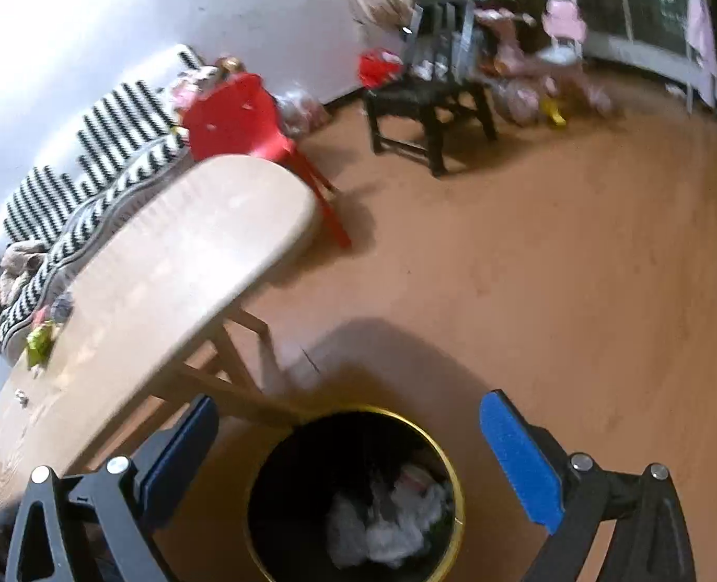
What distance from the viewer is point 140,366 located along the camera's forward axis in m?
0.221

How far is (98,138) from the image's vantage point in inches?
43.27

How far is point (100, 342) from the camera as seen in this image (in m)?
0.278

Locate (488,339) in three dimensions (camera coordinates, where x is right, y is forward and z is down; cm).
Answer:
(27.1, 62.4, 9.9)

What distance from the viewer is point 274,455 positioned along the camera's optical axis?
13.08 inches

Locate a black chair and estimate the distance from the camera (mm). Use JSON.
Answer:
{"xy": [427, 101], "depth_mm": 894}

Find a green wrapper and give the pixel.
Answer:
(38, 344)

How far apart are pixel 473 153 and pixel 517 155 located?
0.174 meters

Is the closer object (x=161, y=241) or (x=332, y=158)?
(x=161, y=241)

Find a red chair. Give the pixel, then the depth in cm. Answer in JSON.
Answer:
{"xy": [244, 121], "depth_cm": 94.0}

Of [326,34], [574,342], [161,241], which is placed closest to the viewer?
[161,241]

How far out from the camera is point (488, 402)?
106mm

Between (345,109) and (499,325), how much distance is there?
1929mm

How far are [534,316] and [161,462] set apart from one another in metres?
0.702

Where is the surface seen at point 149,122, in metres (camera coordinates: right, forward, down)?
(-1.048, 1.210, -0.876)

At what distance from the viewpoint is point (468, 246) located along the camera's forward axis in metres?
0.805

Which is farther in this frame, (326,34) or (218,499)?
(326,34)

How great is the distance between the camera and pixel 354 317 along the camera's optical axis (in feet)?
2.566

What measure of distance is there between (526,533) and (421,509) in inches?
7.99

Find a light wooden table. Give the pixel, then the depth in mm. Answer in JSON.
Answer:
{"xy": [182, 278], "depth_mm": 284}

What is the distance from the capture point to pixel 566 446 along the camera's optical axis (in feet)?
1.426
